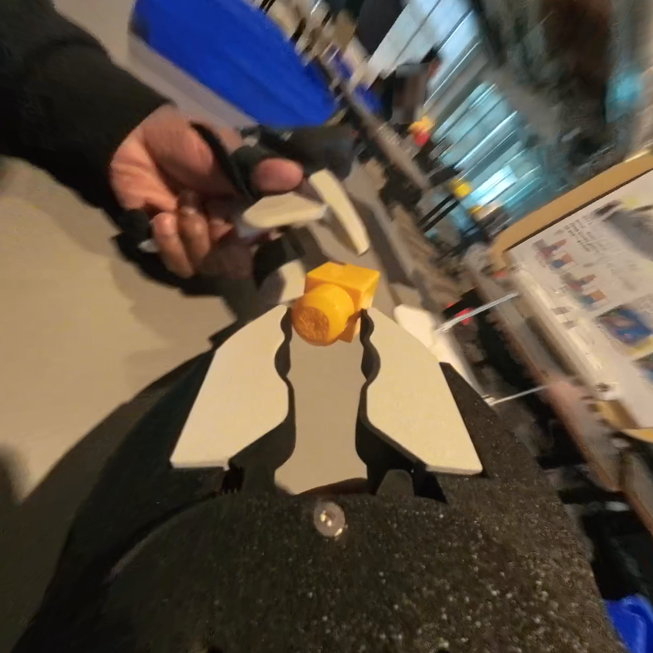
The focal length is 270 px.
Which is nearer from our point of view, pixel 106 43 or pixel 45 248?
pixel 45 248

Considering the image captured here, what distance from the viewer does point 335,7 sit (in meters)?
4.416

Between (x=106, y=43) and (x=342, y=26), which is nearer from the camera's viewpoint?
(x=106, y=43)

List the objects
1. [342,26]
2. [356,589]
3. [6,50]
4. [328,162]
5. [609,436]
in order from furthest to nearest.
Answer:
[342,26], [609,436], [328,162], [6,50], [356,589]

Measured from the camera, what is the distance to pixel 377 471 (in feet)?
0.244

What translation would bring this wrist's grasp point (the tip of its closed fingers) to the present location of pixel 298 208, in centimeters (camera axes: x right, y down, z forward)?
(-1.5, -5.6, 1.2)

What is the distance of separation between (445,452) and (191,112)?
48.7 cm

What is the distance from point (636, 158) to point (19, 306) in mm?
680

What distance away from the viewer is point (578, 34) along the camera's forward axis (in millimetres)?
3926

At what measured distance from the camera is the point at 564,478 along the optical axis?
5.467 feet

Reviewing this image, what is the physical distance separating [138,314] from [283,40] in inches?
26.42

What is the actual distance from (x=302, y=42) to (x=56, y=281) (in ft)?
17.594

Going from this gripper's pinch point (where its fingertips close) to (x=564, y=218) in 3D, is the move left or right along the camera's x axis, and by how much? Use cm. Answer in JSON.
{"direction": "right", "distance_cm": 35.6}

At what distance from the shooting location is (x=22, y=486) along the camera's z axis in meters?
0.120

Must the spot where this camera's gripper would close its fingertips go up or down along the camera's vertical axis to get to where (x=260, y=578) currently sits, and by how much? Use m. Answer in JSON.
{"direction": "down", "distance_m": 0.049}

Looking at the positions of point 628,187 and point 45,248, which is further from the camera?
point 628,187

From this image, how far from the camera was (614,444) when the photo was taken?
1.544 m

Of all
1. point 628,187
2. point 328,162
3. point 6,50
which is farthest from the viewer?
point 628,187

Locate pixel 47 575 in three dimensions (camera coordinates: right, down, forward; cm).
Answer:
(-11.5, 10.2, 11.2)

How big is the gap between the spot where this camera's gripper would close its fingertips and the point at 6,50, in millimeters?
231

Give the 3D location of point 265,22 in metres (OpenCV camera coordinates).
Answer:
(-0.116, -0.578, 0.521)

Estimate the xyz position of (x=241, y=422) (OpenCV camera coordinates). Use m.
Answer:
(-0.021, 0.024, 0.069)

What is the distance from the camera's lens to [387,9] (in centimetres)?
454.0

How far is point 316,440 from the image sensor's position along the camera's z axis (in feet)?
0.745

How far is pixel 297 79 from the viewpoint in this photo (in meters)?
0.444

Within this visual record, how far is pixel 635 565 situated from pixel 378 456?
2217mm

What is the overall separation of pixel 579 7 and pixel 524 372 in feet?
17.705
